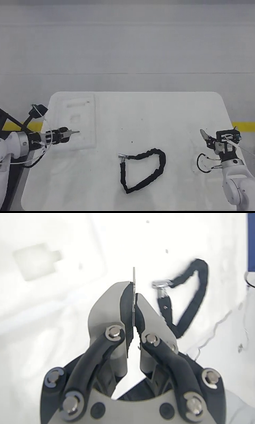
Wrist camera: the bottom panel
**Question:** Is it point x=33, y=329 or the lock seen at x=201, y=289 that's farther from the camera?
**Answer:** The lock seen at x=201, y=289, I'd say.

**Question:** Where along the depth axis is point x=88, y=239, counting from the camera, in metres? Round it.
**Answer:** The camera is 0.23 metres from point x=88, y=239.

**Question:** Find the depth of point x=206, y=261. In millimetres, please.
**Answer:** 480 millimetres or so.

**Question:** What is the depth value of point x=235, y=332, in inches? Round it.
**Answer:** Point x=235, y=332 sits about 90 inches away.

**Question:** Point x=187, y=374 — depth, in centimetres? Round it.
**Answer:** It's roughly 7 centimetres from the lens.

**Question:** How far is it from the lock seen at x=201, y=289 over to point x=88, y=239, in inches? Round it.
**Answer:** Just about 15 inches.

